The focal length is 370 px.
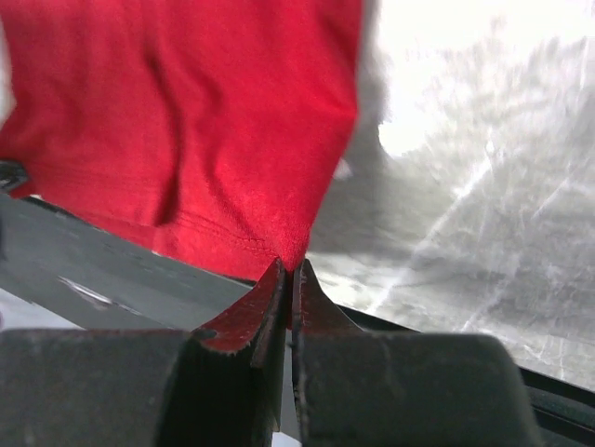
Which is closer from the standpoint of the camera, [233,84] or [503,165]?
[503,165]

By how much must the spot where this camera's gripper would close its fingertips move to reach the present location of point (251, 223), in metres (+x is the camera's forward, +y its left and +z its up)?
(0.023, 0.020, 0.017)

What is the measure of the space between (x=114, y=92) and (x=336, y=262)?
0.487 ft

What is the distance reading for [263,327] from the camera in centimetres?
7.9

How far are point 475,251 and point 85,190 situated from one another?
22.1 cm

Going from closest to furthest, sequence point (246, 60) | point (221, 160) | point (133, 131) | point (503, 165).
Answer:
point (503, 165) < point (246, 60) < point (221, 160) < point (133, 131)

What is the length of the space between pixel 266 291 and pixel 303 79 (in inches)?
3.44

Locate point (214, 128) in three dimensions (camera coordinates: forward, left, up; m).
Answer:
(0.172, 0.043, 0.044)

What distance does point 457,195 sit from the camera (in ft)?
0.46

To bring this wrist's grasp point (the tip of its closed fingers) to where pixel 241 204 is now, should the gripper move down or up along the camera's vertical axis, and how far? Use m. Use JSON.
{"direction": "up", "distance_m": 0.027}

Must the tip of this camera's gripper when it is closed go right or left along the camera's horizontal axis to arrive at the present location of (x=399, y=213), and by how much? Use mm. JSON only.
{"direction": "right", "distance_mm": 45}

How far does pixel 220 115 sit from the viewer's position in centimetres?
16.9

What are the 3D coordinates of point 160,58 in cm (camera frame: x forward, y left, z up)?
(17.2, 6.9, 7.8)

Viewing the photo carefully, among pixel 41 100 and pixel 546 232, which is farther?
pixel 41 100

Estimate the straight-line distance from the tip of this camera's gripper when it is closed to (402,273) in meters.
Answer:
0.05

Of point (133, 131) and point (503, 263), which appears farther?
point (133, 131)

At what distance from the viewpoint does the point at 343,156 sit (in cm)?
15.6

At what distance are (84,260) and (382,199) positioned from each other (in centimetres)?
25.2

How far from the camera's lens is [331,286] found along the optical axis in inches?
7.36

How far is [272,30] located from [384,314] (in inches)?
5.35

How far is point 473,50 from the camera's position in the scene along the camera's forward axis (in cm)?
12.0

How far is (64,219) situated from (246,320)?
0.27 metres

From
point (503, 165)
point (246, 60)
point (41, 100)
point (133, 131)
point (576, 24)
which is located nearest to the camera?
point (576, 24)

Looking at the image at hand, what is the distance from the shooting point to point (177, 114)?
7.09 inches

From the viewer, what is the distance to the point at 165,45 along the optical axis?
167 mm

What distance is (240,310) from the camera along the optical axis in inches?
3.55

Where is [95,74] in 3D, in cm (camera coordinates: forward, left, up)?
(19.8, 11.5, 8.0)
